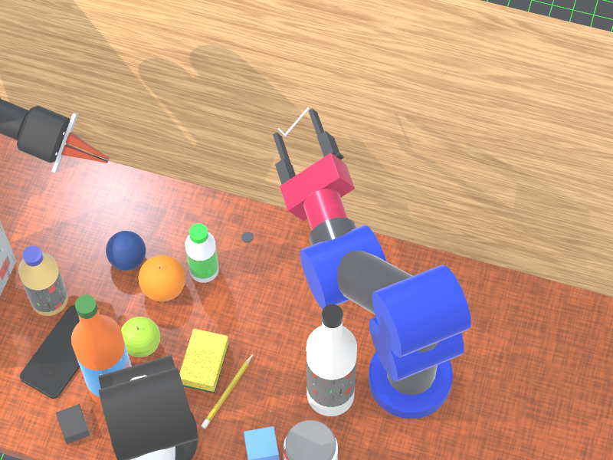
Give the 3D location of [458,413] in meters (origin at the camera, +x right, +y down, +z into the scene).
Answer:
(0.243, 0.293, 2.254)

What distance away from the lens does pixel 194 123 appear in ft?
9.111

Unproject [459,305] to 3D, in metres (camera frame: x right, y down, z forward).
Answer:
(0.217, 0.107, 2.006)

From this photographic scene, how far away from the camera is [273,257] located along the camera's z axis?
239.2cm

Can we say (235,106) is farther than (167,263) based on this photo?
Yes

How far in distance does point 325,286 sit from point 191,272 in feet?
0.957

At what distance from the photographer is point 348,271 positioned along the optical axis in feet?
7.056

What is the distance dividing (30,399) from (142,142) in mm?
790

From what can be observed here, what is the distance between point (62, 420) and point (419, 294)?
624 mm

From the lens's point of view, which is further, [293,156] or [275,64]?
[293,156]

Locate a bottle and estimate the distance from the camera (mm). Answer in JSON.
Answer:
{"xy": [331, 364], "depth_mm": 2083}

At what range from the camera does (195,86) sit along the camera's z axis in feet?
8.726

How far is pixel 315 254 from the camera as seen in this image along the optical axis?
218.3 cm

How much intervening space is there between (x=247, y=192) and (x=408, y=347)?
101.3 centimetres

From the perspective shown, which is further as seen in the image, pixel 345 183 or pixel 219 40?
pixel 219 40

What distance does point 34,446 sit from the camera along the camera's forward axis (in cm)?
223.2

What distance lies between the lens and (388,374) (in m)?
2.151

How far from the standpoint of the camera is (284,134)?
2401 millimetres
